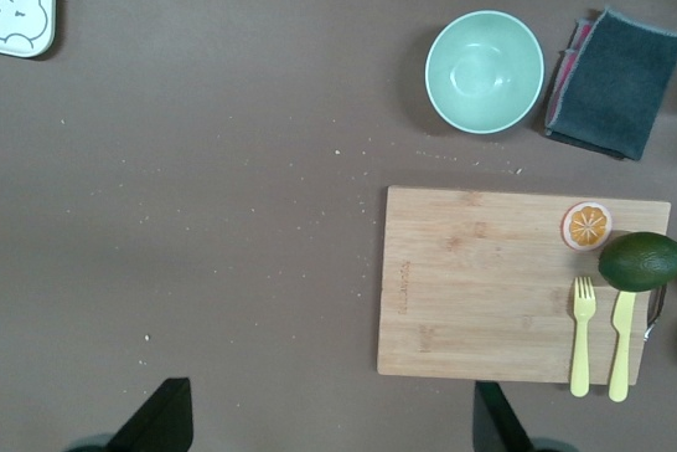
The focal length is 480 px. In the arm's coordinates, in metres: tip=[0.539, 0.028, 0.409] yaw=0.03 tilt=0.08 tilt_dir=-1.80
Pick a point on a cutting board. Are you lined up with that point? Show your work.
Cutting board: at (480, 268)
Spot straight below the gripper: (363, 200)
Error right in the image ≈ 0.137 m
Error up in the image ≈ -0.080 m
Image right, in the arm's axes = (cos(yaw), sin(yaw)) = (cos(0.03), sin(0.03)) = (1.000, 0.030)
Image up, in the arm's axes = (-sin(yaw), cos(yaw)) = (-0.030, 1.000)
Move = error right × image right + error up × image up = 0.137 × (1.000, 0.030) + (-0.080) × (-0.030, 1.000) = (0.139, -0.076) m
New position = tip + move = (0.539, 0.028) + (0.139, -0.076) = (0.678, -0.048) m
Length of the move = √(0.139² + (-0.076)²) = 0.158 m
Lined up (within 0.02 m)? 0.158 ≥ 0.02, so no
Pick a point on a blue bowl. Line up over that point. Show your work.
Blue bowl: at (485, 66)
Spot straight below the gripper: (363, 200)
Error right in the image ≈ 0.134 m
Error up in the image ≈ 0.149 m
Image right, in the arm's axes = (cos(yaw), sin(yaw)) = (cos(0.03), sin(0.03)) = (1.000, 0.030)
Image up, in the arm's axes = (-sin(yaw), cos(yaw)) = (-0.030, 1.000)
Move = error right × image right + error up × image up = 0.134 × (1.000, 0.030) + 0.149 × (-0.030, 1.000) = (0.130, 0.153) m
New position = tip + move = (0.539, 0.028) + (0.130, 0.153) = (0.669, 0.181) m
Length of the move = √(0.130² + 0.153²) = 0.201 m
Already lined up (within 0.02 m)? 0.201 ≥ 0.02, so no
